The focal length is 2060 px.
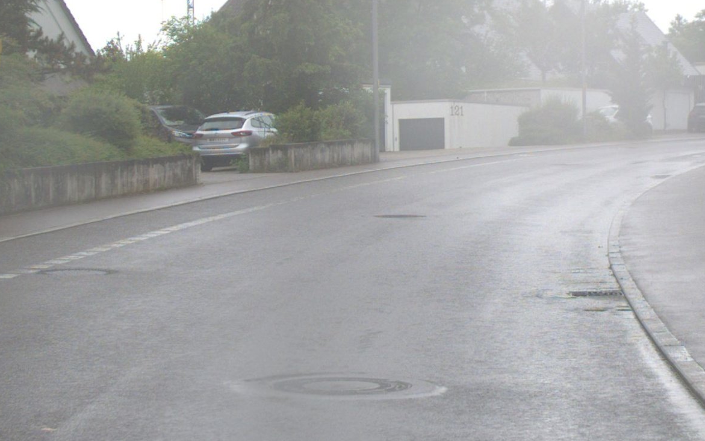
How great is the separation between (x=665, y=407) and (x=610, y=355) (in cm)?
261

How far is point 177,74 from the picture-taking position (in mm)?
61932

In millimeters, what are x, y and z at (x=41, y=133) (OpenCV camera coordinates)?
(-5210, -1448, 34580)

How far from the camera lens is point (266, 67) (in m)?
56.8

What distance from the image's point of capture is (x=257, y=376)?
12936 mm

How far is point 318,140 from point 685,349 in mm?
37430

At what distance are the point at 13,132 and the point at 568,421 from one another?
779 inches

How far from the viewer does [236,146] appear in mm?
52509

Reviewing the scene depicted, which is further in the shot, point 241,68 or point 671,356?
point 241,68

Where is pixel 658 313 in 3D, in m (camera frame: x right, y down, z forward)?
(2.56, 0.77, 17.28)

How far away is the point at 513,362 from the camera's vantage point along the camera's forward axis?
14050 mm

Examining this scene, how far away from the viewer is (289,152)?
4983cm

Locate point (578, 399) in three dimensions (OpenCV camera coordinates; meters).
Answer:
(1.34, 1.06, 12.32)

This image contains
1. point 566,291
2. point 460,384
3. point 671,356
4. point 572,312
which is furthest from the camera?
point 566,291

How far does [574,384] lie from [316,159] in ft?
124

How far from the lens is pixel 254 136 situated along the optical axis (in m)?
52.4

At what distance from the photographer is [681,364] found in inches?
552

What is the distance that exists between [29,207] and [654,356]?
18.2m

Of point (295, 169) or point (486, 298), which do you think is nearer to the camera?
point (486, 298)

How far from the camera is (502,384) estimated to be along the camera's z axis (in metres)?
13.0

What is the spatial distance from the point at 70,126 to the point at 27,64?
156 inches

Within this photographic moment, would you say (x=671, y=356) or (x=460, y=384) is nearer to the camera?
(x=460, y=384)

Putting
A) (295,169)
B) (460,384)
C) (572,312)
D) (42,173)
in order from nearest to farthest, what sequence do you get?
(460,384) → (572,312) → (42,173) → (295,169)
